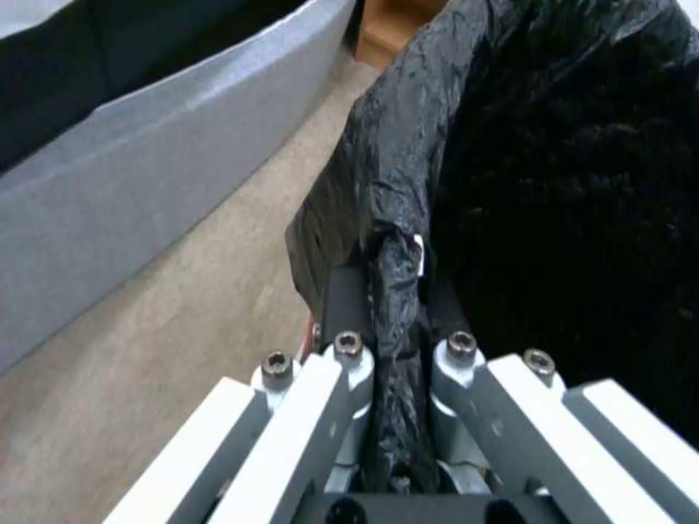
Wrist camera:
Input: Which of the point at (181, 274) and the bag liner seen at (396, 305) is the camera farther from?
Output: point at (181, 274)
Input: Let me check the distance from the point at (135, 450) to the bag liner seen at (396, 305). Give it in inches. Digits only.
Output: 16.4
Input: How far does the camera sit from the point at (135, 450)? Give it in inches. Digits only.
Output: 15.5
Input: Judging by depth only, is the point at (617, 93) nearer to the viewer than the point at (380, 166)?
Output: No.
